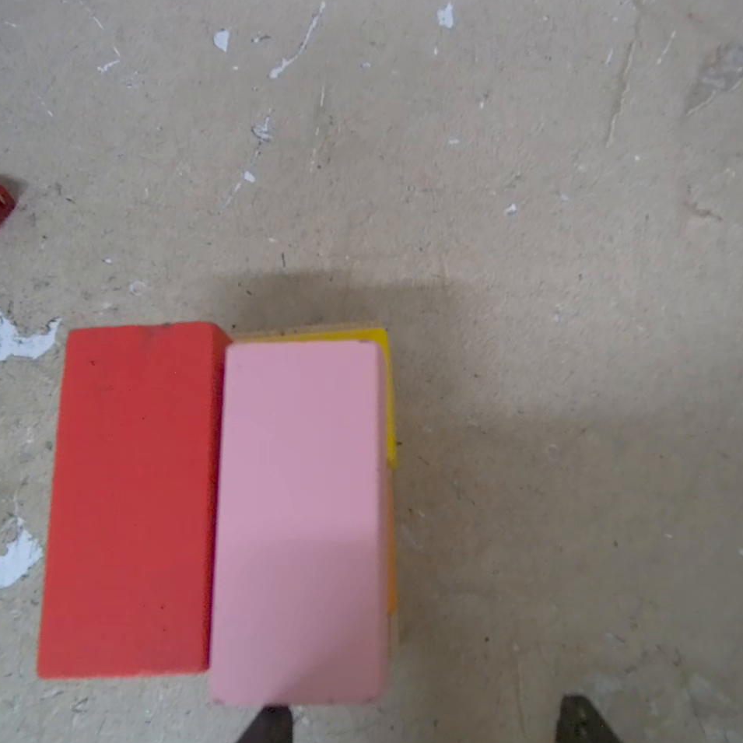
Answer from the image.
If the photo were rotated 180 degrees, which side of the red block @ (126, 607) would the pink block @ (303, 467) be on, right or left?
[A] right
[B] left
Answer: [B] left
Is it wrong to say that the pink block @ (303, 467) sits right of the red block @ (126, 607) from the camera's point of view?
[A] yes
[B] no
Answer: [B] no
